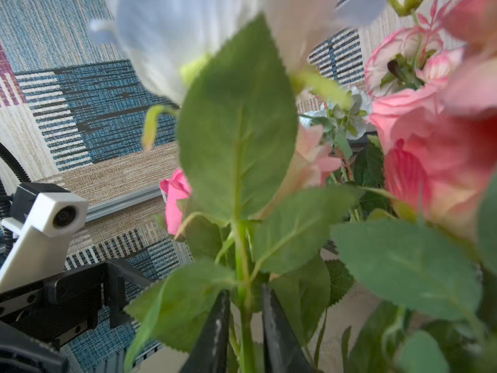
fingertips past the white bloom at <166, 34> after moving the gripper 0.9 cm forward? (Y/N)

N.

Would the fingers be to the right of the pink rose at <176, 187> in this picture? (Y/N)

Y.

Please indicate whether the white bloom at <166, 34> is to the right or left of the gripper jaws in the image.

Left.

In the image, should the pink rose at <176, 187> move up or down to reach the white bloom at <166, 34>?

Up.

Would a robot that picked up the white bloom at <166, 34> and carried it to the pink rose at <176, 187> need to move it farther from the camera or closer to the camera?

Farther.

